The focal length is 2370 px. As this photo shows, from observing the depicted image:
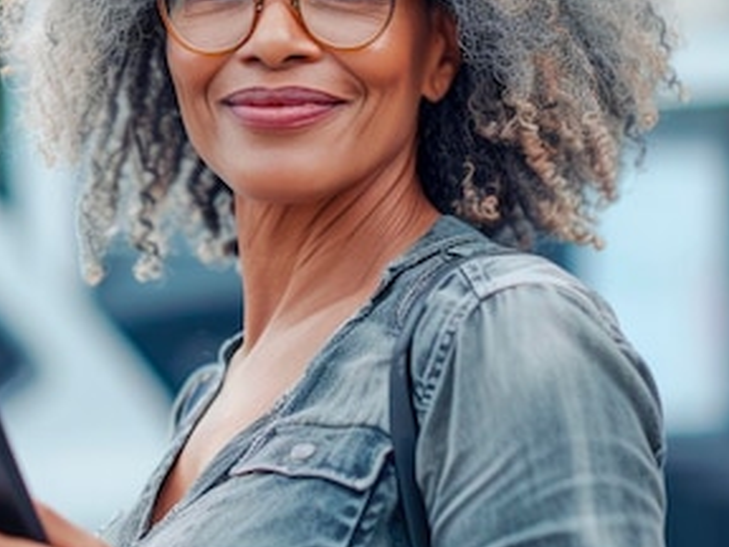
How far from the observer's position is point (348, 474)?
1.59 m

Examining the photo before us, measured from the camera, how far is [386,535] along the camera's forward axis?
1574mm

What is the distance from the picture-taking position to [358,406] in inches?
64.4

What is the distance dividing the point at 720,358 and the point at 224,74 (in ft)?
12.4

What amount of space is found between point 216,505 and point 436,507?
0.63 feet

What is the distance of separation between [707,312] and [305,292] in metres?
3.70

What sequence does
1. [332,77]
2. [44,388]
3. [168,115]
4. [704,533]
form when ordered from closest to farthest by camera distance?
[332,77] → [168,115] → [44,388] → [704,533]

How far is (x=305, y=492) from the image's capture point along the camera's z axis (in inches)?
63.0

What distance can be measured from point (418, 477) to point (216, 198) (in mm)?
730

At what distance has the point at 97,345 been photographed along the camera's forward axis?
11.5 feet

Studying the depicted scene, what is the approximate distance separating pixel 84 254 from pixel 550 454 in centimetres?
92

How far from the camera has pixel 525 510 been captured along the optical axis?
4.93ft

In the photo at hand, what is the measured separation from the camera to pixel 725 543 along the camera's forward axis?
545 cm

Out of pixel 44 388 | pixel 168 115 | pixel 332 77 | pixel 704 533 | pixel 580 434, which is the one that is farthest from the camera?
pixel 704 533

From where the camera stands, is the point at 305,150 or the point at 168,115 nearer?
the point at 305,150

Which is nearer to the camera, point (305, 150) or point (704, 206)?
point (305, 150)

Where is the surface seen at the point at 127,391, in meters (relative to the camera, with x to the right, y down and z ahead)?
(-0.35, 0.17, 3.49)

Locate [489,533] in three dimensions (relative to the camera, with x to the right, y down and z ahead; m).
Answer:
(0.08, 0.16, 1.51)

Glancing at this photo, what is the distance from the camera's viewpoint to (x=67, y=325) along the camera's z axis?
347 centimetres

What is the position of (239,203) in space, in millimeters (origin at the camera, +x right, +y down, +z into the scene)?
(-104, -58, 1963)

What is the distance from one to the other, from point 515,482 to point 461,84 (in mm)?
494

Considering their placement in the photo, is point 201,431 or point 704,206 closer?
point 201,431

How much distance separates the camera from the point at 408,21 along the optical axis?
1.82 m
